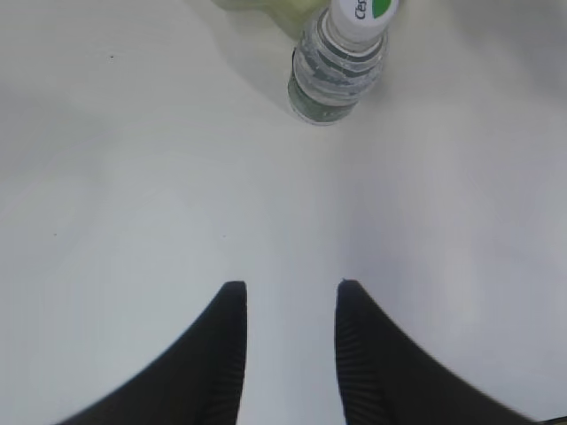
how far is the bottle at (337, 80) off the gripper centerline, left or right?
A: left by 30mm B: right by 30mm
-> B
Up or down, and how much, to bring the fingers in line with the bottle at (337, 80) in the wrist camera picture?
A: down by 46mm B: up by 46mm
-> B
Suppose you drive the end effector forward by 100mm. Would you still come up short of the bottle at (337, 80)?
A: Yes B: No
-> A
